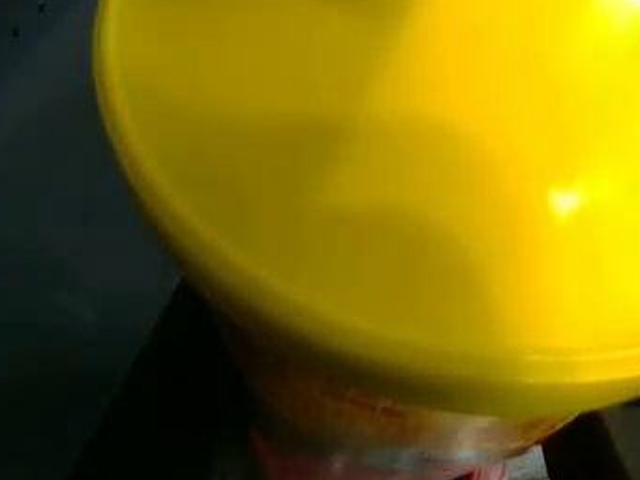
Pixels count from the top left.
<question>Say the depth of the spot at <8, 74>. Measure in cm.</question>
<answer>36.0 centimeters</answer>
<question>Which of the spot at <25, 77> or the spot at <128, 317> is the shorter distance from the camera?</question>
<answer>The spot at <128, 317></answer>
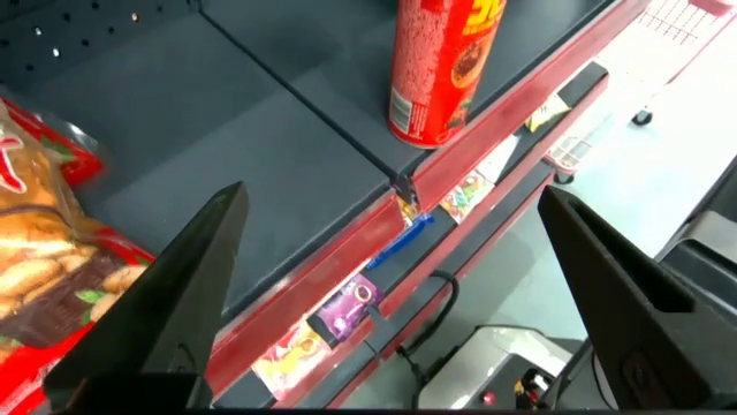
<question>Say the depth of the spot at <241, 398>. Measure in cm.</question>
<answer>59.8 centimeters</answer>
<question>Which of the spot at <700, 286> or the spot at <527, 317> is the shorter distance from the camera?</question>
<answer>The spot at <700, 286></answer>
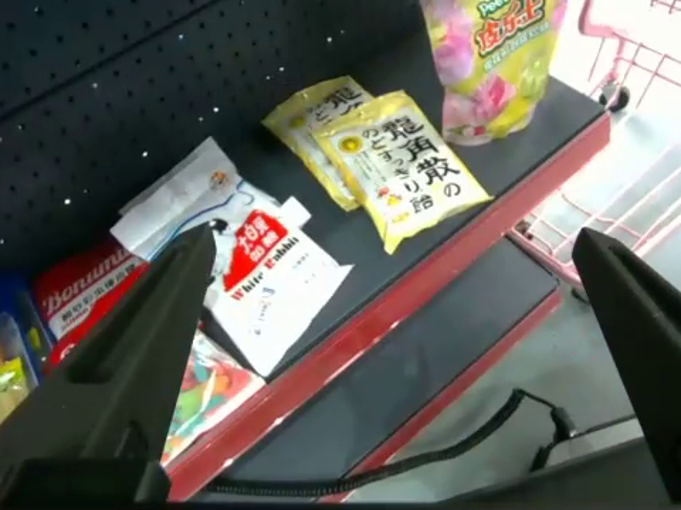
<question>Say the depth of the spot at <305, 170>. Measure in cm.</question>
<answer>56.3 centimeters</answer>
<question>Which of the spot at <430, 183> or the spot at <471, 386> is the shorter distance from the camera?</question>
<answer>The spot at <430, 183></answer>
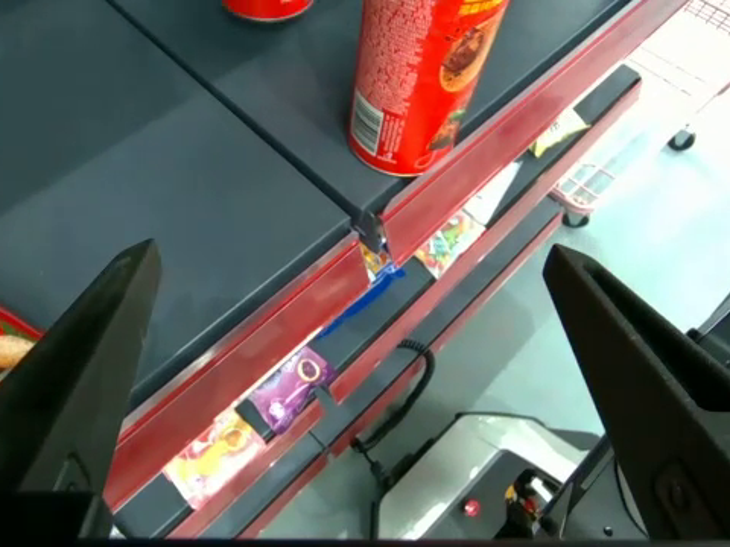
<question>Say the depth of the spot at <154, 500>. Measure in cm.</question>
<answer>57.2 centimeters</answer>
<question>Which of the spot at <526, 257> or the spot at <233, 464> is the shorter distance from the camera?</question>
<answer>The spot at <233, 464></answer>
